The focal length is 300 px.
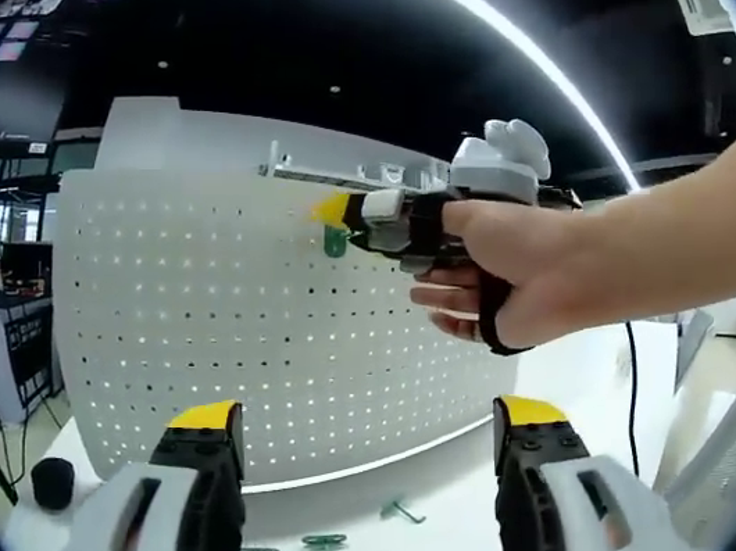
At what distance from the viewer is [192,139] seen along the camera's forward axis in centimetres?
219.0

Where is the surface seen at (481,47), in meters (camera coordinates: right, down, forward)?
(0.930, -1.838, 1.720)

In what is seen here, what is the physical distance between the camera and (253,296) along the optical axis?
0.904 feet

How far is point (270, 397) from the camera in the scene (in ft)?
0.936

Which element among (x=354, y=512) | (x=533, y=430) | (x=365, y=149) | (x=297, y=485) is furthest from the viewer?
(x=365, y=149)

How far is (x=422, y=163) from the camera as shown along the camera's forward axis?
2947 mm

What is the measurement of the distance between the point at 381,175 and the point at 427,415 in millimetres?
2610

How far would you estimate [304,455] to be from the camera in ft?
1.004

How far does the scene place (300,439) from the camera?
0.994ft

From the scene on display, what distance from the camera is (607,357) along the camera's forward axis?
731 mm

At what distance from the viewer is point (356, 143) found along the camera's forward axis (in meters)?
3.054

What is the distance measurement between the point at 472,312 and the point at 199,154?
2.856 metres

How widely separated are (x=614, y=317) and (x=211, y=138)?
118.84 inches

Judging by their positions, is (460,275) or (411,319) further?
(411,319)

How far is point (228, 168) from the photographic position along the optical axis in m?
2.406

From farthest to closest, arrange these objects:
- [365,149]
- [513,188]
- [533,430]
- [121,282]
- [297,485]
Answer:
1. [365,149]
2. [297,485]
3. [121,282]
4. [513,188]
5. [533,430]

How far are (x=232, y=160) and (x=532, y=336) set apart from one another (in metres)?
2.881

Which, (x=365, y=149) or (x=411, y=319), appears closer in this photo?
(x=411, y=319)

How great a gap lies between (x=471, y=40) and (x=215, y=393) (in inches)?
102.62

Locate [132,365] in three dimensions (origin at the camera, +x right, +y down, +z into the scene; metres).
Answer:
(-0.233, 0.092, 0.212)

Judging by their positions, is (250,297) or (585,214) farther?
(250,297)

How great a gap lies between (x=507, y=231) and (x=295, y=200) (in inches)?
8.59

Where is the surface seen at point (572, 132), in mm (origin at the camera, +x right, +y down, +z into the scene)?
(2572, -1759, 2684)
